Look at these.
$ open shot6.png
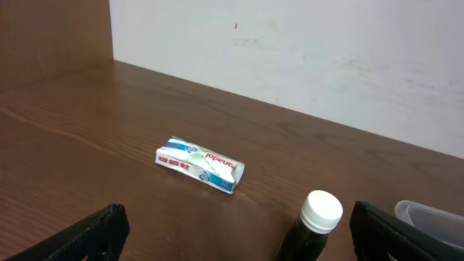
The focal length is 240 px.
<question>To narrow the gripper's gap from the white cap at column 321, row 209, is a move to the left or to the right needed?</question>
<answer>Right.</answer>
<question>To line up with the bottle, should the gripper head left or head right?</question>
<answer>Right.</answer>
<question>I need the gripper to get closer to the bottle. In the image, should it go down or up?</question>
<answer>Down.</answer>
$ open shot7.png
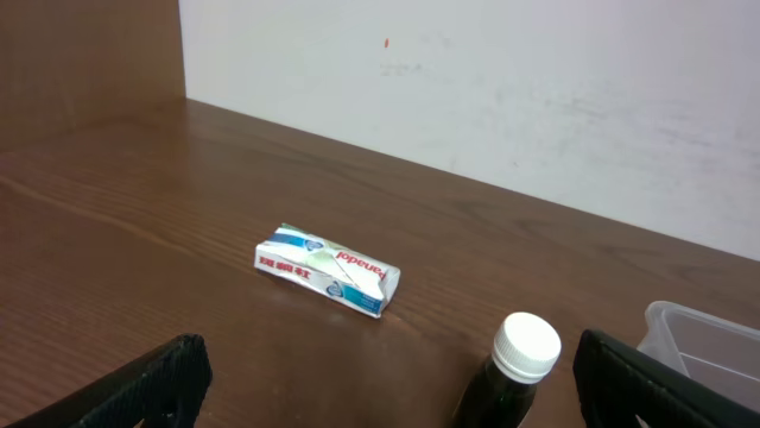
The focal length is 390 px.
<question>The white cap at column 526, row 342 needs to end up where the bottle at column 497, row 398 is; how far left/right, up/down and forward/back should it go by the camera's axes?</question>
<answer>0.4 in to the left, 1.2 in down and 0.4 in forward.</answer>
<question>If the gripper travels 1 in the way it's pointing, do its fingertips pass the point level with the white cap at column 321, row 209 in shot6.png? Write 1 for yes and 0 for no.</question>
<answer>0</answer>
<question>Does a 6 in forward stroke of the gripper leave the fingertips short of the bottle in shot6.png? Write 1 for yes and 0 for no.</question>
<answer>0</answer>
